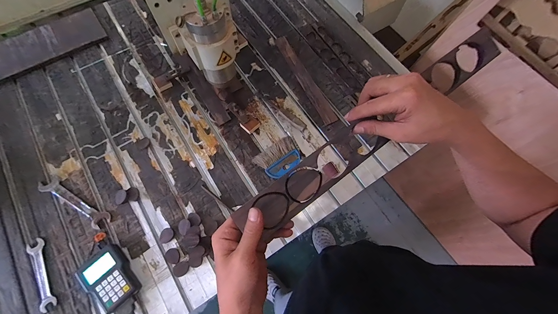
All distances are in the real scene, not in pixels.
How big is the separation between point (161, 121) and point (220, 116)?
0.202 metres

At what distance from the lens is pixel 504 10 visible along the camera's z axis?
0.914 meters

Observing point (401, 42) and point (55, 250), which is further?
point (401, 42)

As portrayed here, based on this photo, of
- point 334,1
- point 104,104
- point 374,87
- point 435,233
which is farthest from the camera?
point 435,233

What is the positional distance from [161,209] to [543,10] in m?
1.460

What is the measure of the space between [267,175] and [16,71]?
0.996 m

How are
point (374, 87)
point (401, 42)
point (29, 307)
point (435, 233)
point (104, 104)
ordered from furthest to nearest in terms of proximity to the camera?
point (401, 42) > point (435, 233) > point (104, 104) > point (29, 307) > point (374, 87)

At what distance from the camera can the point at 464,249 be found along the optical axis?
4.311ft

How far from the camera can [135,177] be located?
75.1 centimetres

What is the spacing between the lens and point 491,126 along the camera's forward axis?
0.952 meters

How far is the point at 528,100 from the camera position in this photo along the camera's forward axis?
2.832 feet

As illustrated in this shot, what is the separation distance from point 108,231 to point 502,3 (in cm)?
155.2

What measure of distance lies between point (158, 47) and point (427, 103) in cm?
98.5

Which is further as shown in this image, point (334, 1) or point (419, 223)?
point (419, 223)

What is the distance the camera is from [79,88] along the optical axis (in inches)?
33.66

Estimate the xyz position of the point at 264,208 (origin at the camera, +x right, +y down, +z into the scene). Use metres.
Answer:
(-0.018, 0.062, 0.293)

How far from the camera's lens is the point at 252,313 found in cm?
27.7

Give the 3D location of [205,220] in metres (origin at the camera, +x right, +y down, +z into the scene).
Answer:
(-0.216, 0.187, 0.711)

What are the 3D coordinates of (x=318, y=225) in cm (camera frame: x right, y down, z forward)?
(23.5, 40.4, 142.5)

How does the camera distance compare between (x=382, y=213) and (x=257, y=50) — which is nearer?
(x=257, y=50)

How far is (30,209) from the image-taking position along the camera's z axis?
70.7 centimetres

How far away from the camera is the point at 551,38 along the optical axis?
0.871 m

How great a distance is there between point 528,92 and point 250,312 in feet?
3.806
